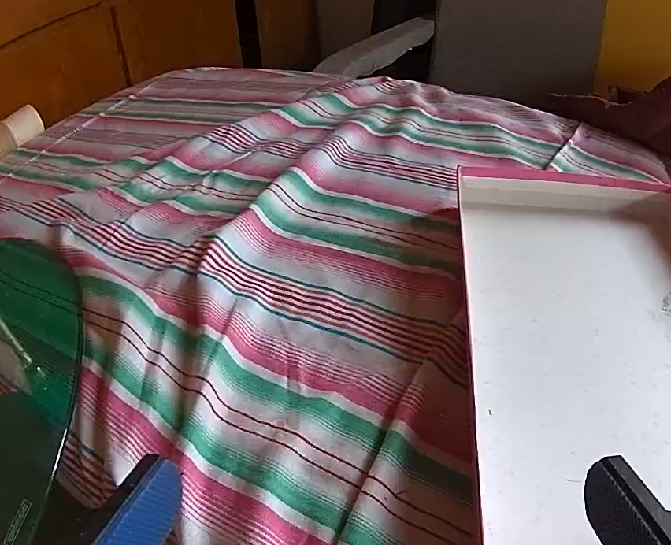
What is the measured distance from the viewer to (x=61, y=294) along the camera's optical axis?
33.5 cm

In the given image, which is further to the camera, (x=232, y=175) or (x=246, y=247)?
(x=232, y=175)

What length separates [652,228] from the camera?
32.4 cm

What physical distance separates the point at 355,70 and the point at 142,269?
0.568m

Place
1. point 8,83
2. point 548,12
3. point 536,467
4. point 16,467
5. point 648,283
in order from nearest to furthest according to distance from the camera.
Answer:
point 536,467, point 16,467, point 648,283, point 8,83, point 548,12

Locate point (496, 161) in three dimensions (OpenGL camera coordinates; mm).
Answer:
(145, 103, -417)

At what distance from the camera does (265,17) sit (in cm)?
120.7

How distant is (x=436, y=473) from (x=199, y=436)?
11.6cm

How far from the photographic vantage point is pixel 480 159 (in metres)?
0.423

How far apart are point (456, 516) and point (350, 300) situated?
0.151m

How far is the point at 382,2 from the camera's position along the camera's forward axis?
1.111 metres

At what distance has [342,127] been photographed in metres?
0.483

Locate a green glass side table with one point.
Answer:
(16,316)

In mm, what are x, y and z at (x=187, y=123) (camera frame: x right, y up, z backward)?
(-193, 194, -585)

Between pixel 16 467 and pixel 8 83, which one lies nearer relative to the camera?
pixel 16 467

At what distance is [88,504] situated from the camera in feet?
0.729

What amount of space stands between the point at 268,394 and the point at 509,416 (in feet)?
0.409

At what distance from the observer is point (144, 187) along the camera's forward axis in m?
0.446
